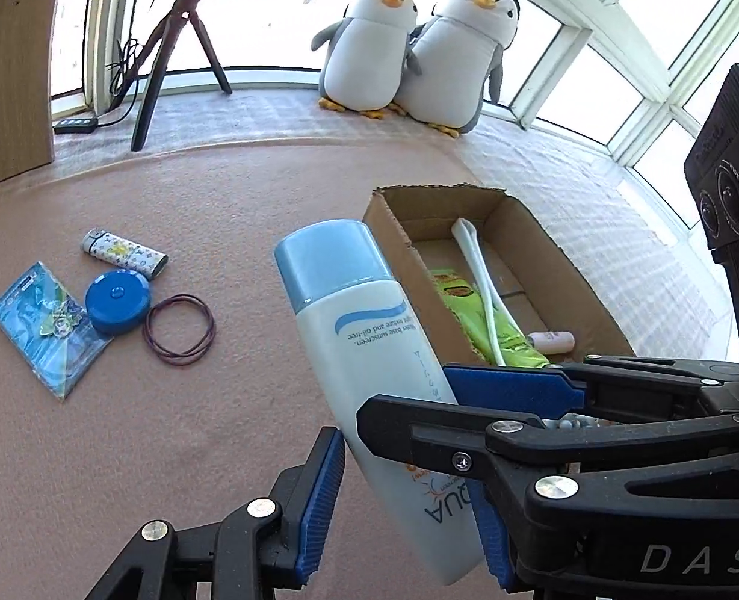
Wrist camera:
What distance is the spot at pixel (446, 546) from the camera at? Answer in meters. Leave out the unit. 0.104
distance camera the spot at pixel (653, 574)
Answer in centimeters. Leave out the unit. 3.0
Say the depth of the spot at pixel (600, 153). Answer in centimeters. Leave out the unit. 112.4
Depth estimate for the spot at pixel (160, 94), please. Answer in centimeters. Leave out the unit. 41.0
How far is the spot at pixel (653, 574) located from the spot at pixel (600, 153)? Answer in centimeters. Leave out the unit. 149.5
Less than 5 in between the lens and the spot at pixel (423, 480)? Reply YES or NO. YES.
